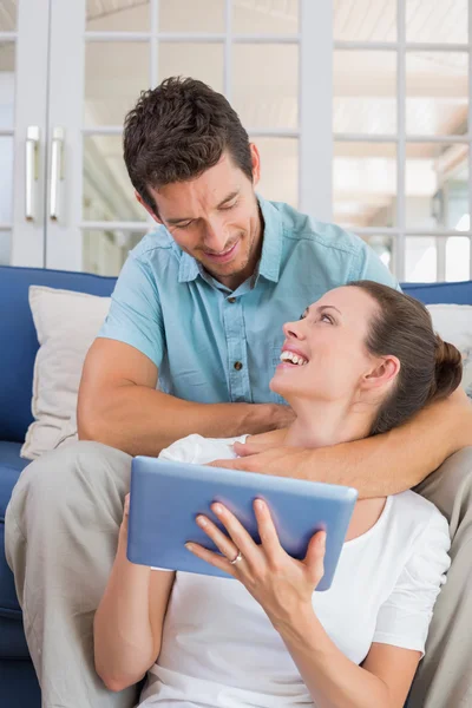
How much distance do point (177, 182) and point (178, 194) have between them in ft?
0.07

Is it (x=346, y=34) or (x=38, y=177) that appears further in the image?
(x=346, y=34)

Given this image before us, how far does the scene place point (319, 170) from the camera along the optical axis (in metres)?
3.02

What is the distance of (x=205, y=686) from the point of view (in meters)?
1.12

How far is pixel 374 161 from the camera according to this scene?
1112 cm

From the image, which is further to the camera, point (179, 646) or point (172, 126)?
point (172, 126)

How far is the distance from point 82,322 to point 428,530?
131 cm

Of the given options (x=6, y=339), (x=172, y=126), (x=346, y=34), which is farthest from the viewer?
(x=346, y=34)

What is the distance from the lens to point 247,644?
114cm

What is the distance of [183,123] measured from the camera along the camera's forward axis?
153 cm

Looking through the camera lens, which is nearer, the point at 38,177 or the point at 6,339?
the point at 6,339

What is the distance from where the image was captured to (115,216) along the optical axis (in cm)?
1214

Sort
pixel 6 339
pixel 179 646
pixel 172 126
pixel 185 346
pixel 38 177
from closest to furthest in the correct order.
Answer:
pixel 179 646 → pixel 172 126 → pixel 185 346 → pixel 6 339 → pixel 38 177

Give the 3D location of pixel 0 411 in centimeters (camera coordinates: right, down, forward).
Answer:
(-66, 16, 231)

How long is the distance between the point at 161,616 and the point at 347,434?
0.40 m

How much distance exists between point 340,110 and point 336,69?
3.93 feet

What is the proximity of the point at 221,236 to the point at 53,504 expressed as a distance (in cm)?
60

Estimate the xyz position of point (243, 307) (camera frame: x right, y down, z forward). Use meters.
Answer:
(0.02, -0.10, 1.79)

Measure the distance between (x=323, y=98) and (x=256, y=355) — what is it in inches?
63.3

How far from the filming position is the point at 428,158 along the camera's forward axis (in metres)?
10.9

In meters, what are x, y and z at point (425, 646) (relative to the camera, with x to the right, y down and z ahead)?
(0.28, 0.42, 1.20)

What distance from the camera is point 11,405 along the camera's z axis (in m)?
2.31

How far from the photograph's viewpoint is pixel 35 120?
300 cm
